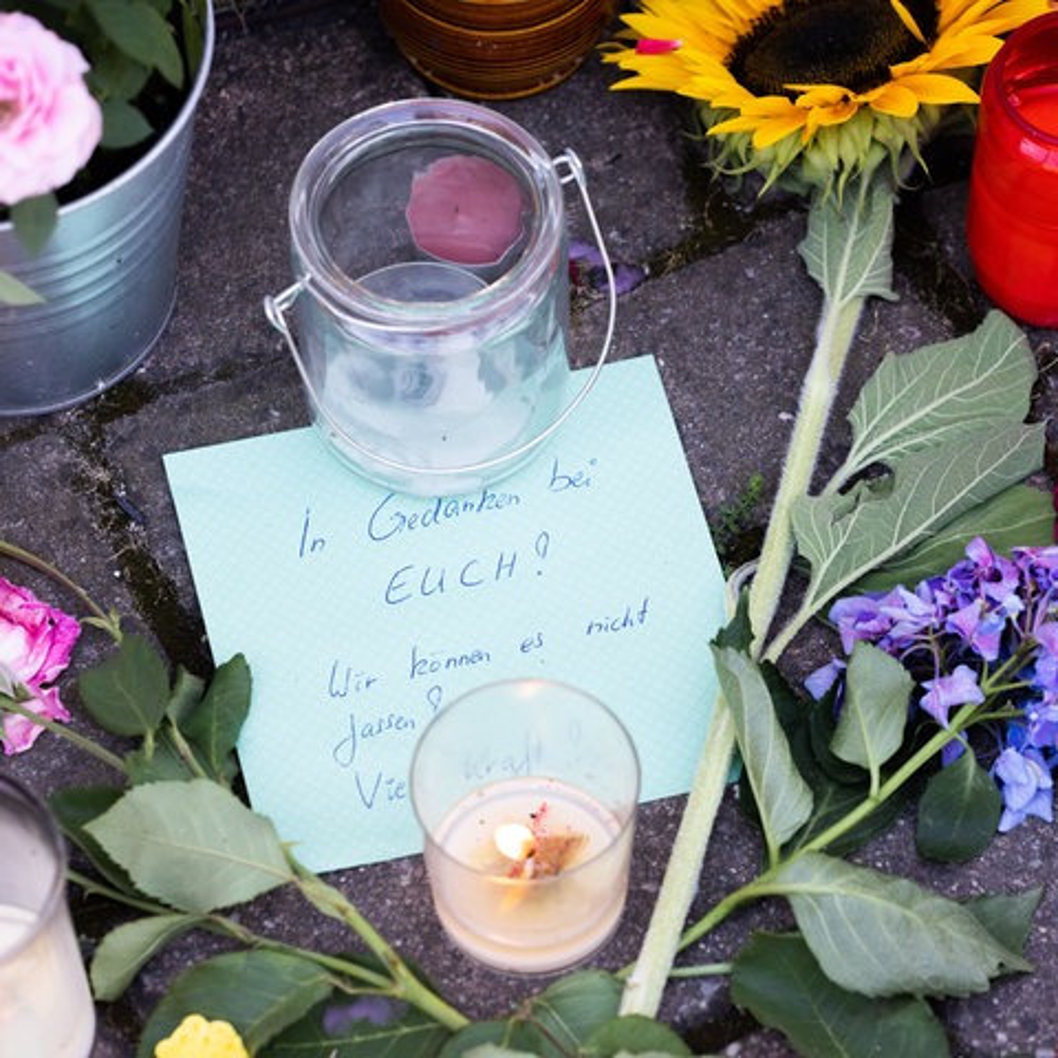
Operator: Please tell me the depth of the sunflower stalk at pixel (847, 289) as seen from the camera. In cm, please. Return JSON.
Robot: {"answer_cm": 93.0}
Operator: How far away does the green leaf at pixel (889, 931) sit from the point where this was shot (cm)? Return JSON.
Robot: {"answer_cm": 82.0}
Operator: For this image, determine the depth of the lit votive candle at pixel (527, 823). In cm, please. Return JSON.
Robot: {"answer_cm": 85.8}
Operator: How far is the sunflower stalk at pixel (847, 289) away from the green leaf at pixel (889, 931) (cm)? Return JSON.
Robot: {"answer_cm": 20.3}
Operator: How far from the camera would you say the metal wire handle at pixel (486, 463) is (cm)? Return JSON.
Robot: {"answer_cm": 91.0}
Operator: Is the camera more than 50 cm away from the light blue paper note at pixel (448, 605)? Return JSON.
Robot: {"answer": true}
